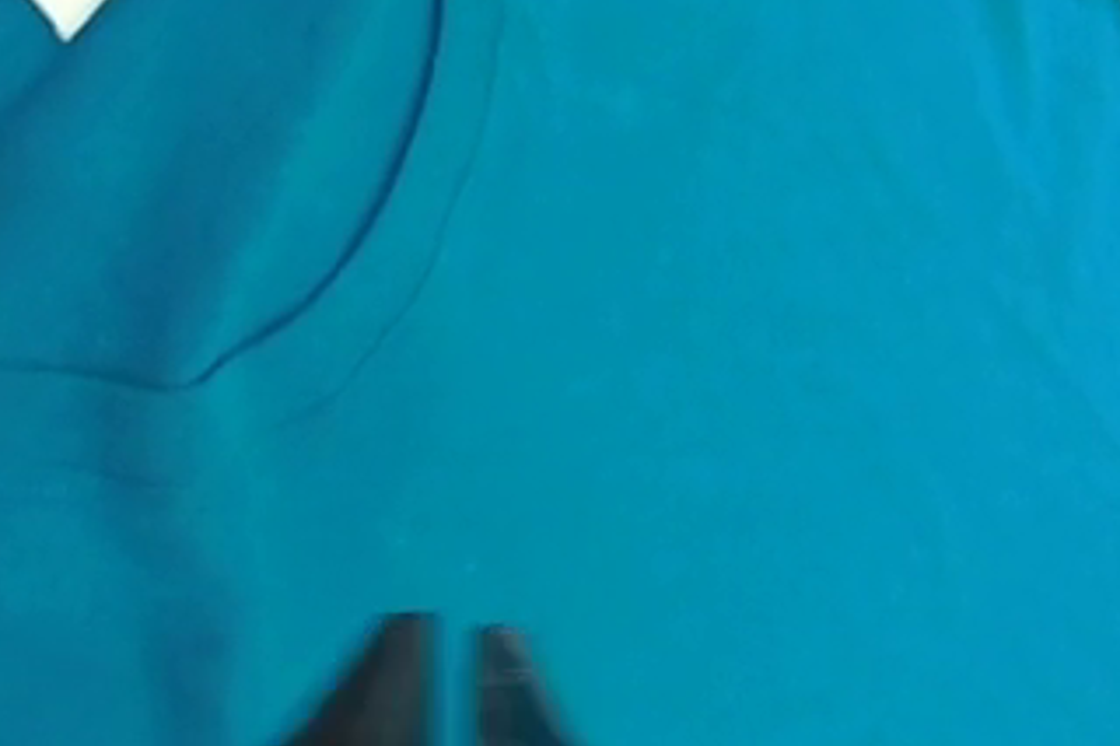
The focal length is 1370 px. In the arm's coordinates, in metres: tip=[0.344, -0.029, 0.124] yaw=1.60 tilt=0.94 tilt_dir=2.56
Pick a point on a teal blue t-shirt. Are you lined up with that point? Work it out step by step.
Teal blue t-shirt: pixel (624, 201)
Where the gripper would land, going straight down: (69, 502)
Offset right in the image ≈ 0.130 m
Offset up in the image ≈ 0.055 m
Image right, in the arm's axes = (cos(yaw), sin(yaw)) = (cos(1.60), sin(1.60)) = (-0.029, 1.000)
Image up, in the arm's axes = (-sin(yaw), cos(yaw)) = (-1.000, -0.029)
Move = offset right × image right + offset up × image up = 0.130 × (-0.029, 1.000) + 0.055 × (-1.000, -0.029) = (-0.059, 0.128) m
Target = tip + move = (0.344, -0.029) + (-0.059, 0.128) = (0.285, 0.099) m
Distance to move = √((-0.059)² + 0.128²) = 0.141 m
Lined up (within 0.02 m)? 0.141 ≥ 0.02, so no
